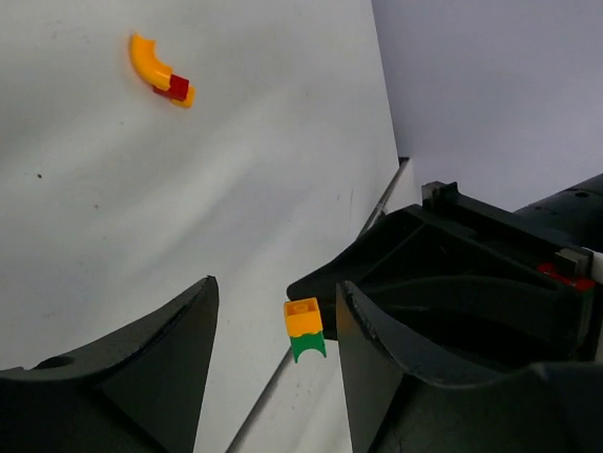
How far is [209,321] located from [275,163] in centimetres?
34.7

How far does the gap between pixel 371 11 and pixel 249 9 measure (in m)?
0.343

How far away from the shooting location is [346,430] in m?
0.659

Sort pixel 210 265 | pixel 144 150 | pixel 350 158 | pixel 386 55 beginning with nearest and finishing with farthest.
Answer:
1. pixel 144 150
2. pixel 210 265
3. pixel 350 158
4. pixel 386 55

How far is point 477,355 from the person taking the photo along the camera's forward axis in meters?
0.181

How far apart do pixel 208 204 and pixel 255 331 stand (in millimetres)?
155

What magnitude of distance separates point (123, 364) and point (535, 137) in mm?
822

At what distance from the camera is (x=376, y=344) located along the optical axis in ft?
0.286

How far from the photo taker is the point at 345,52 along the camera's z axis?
609mm

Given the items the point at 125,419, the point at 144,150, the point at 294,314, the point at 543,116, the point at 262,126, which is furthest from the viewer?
the point at 543,116

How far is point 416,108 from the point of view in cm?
80.3

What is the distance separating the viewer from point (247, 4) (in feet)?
1.359

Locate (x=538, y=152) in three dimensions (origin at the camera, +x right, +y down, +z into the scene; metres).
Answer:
(0.428, -0.132, 0.750)

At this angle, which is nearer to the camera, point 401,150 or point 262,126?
point 262,126

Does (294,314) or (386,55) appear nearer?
(294,314)

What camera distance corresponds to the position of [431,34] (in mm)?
715

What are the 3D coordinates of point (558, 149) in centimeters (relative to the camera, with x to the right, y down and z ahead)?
(45.2, -13.5, 73.1)

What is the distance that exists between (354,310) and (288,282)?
0.390m

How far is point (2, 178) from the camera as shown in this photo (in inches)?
9.11

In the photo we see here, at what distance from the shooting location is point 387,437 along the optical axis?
7.2 cm

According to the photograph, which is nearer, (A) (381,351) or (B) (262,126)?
(A) (381,351)

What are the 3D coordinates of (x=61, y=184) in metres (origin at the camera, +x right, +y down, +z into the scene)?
(-0.155, -0.027, 0.260)

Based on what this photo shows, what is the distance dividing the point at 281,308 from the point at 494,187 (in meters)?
0.560
